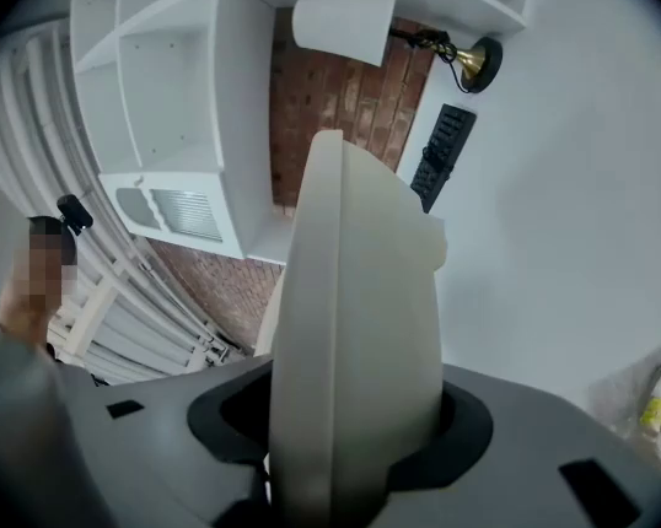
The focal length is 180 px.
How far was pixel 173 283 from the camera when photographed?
5.729ft

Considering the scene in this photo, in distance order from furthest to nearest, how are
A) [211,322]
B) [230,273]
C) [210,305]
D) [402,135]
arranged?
[211,322] → [210,305] → [230,273] → [402,135]

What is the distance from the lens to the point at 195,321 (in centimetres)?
222.9

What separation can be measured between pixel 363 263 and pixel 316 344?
0.039 meters

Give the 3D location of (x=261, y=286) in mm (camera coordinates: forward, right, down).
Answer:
(1414, -547, 179)

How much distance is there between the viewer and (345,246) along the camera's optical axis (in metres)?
0.082

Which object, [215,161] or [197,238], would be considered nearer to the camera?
[215,161]

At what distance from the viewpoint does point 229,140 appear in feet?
1.160

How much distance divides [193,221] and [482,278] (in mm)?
737

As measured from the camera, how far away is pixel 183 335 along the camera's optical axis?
2.053 meters

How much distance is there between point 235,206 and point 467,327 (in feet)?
1.926

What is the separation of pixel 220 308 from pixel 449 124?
100.26 inches

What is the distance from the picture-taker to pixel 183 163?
0.395 metres

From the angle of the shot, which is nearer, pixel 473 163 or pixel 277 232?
pixel 473 163

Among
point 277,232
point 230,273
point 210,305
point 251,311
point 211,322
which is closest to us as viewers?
point 277,232

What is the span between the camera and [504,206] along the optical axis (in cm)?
19.9

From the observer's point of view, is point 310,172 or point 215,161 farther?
point 215,161

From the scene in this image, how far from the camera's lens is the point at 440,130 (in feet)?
1.135

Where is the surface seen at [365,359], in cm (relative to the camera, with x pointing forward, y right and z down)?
(6.7, 1.3, 3.7)

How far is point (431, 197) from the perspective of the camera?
0.406 m

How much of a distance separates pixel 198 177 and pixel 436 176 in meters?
0.569

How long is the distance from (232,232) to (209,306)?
2.167m

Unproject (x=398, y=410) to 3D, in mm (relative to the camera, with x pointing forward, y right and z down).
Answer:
(62, 28, 61)
